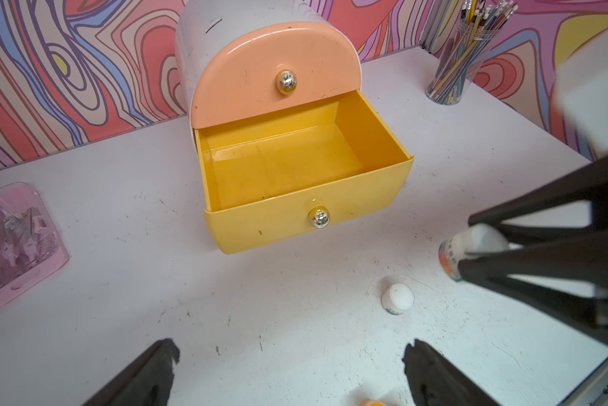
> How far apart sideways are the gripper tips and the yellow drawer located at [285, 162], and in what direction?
Left: 0.004 m.
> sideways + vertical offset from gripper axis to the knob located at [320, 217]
Right: 0.034 m / down: 0.034 m.
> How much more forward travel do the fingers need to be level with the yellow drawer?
0.298 m.
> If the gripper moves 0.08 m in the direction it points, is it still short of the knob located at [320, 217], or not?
Yes.
